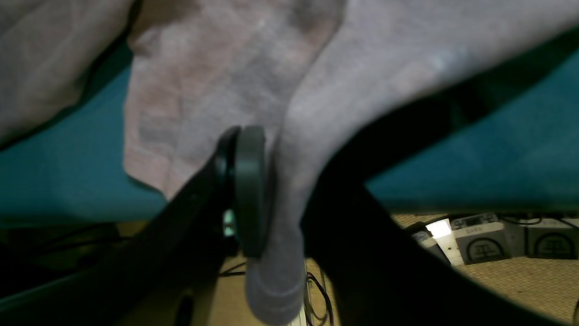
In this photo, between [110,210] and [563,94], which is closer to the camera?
[563,94]

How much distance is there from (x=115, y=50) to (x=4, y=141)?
4.03 inches

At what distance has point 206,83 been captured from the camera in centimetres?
11.8

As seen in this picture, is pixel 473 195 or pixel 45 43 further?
pixel 45 43

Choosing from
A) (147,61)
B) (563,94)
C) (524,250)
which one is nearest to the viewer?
(563,94)

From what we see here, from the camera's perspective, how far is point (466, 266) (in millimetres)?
688

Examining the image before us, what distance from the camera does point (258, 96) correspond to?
0.363ft

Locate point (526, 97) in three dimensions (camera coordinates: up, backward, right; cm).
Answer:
(1.9, -9.1, 6.9)

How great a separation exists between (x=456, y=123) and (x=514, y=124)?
0.051 feet

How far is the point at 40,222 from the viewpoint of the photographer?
180mm

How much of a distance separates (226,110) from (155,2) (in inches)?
2.27

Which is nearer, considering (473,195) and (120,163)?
(473,195)

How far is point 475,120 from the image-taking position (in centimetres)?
9.5

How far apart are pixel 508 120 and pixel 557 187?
24 mm

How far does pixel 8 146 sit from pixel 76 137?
0.064m

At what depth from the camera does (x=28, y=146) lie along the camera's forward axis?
170mm

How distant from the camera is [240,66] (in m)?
0.113

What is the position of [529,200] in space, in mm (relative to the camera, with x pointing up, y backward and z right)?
(-12, -96, 74)

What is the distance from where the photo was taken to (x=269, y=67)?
0.358 feet

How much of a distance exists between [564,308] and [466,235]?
0.236 meters

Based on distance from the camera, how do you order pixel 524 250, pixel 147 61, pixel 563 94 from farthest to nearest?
1. pixel 524 250
2. pixel 147 61
3. pixel 563 94

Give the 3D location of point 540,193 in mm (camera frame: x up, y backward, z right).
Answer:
(-9, -94, 75)

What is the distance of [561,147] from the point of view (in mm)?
89
